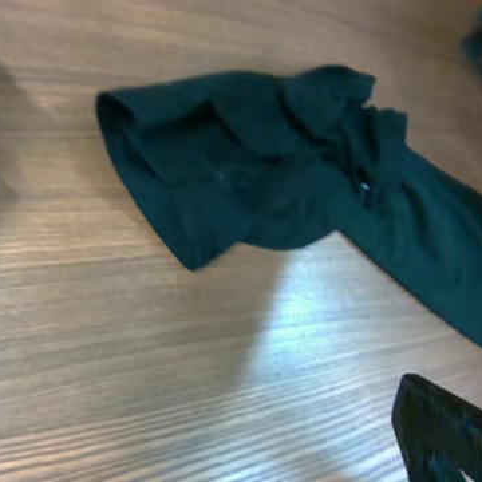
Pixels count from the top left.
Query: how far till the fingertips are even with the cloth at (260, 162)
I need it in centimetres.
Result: 35.2 centimetres.
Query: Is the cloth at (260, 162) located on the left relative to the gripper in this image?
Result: nope
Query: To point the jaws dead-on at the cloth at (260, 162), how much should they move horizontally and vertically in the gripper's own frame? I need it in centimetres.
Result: Right: 7.1 centimetres and down: 4.7 centimetres.
